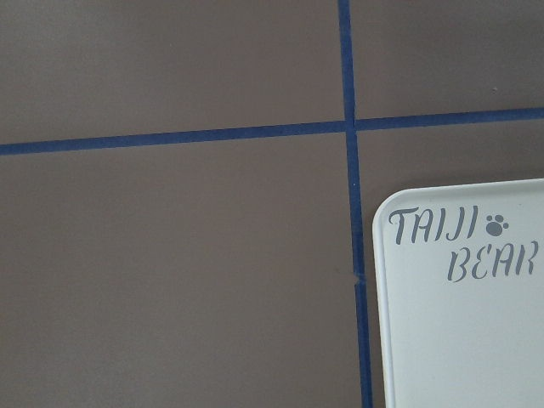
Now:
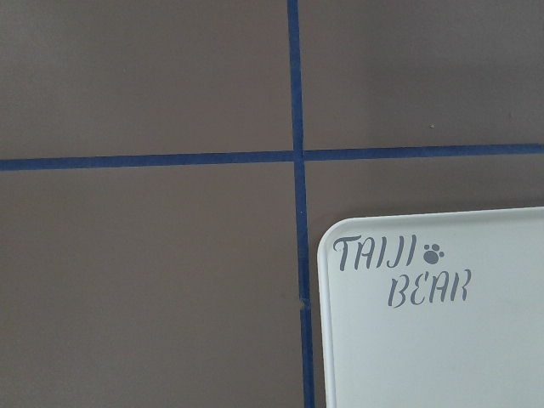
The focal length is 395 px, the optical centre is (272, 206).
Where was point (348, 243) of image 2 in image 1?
[405, 215]
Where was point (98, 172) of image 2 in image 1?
[148, 150]
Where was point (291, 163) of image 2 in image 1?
[343, 134]
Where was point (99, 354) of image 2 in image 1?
[157, 329]
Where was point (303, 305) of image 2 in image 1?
[357, 280]
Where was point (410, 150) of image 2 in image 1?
[470, 115]
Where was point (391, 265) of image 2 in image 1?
[451, 238]
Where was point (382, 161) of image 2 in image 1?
[439, 129]
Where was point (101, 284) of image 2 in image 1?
[156, 260]
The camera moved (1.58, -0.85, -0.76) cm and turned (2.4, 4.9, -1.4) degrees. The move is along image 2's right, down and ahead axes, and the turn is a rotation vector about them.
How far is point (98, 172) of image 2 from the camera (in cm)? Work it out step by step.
In image 1: (148, 150)
Lens distortion: small
Corrected for the turn = (148, 150) rotated by (-2.4, -4.9, 1.4) degrees = (112, 162)
Disparity in x = 112 - 98 = 14 px
Pixels from centre = 112 - 272 = -160 px
Depth = (focal length * move right - pixels from centre * move ahead) / disparity = (395 * 1.58 - (-160) * (-0.76)) / 14 = (624.1 - 121.6) / 14 = 502.5 / 14 = 35.9 cm
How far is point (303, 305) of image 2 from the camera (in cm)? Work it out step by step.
In image 1: (357, 280)
Lens distortion: small
Corrected for the turn = (357, 280) rotated by (-2.4, -4.9, 1.4) degrees = (321, 298)
Disparity in x = 321 - 303 = 18 px
Pixels from centre = 321 - 272 = 49 px
Depth = (focal length * move right - pixels from centre * move ahead) / disparity = (395 * 1.58 - 49 * (-0.76)) / 18 = (624.1 - (-37.24)) / 18 = 661.34 / 18 = 36.7 cm
